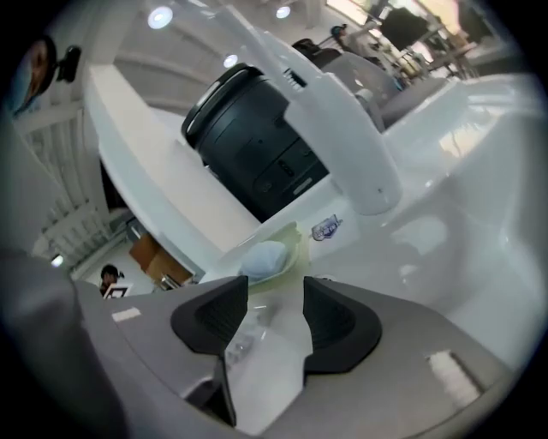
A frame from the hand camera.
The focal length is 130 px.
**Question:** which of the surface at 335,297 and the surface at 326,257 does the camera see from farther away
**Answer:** When the surface at 335,297 and the surface at 326,257 are compared by camera distance, the farther is the surface at 326,257.

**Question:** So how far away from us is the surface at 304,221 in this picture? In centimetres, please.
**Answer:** From the viewpoint of this photo, the surface at 304,221 is 18.1 centimetres away.

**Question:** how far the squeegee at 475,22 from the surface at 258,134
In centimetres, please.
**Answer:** I can't find the squeegee in this picture.

